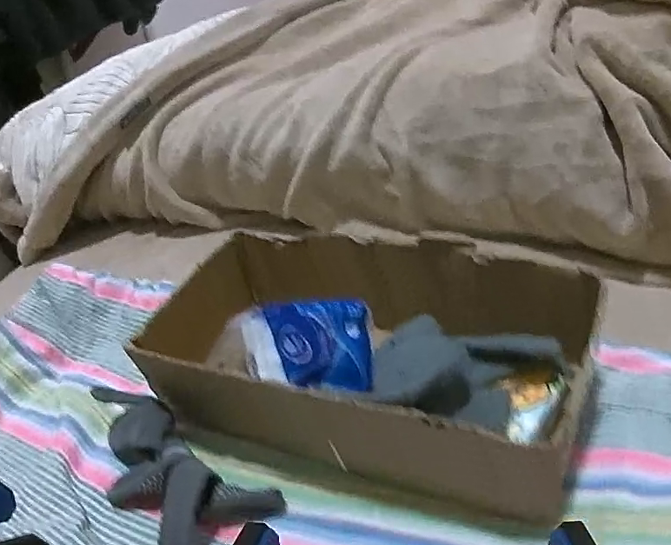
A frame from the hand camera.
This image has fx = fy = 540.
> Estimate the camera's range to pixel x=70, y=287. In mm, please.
Around 473 mm.
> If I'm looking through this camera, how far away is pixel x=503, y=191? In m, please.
Around 0.437 m.
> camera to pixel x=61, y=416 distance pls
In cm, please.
Around 35.9 cm.
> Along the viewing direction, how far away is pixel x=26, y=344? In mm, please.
Around 449 mm.
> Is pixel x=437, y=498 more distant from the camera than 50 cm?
No.
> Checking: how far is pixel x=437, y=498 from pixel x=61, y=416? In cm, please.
Around 28.7 cm.
